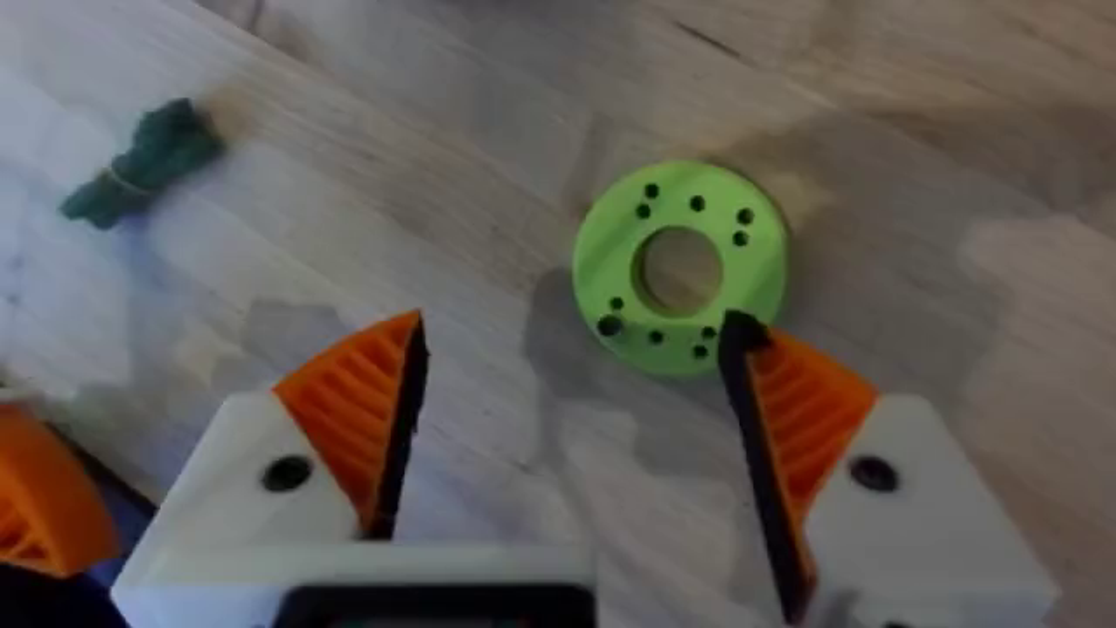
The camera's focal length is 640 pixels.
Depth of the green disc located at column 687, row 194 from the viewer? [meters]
0.251 m
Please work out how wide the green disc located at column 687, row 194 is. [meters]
0.084 m
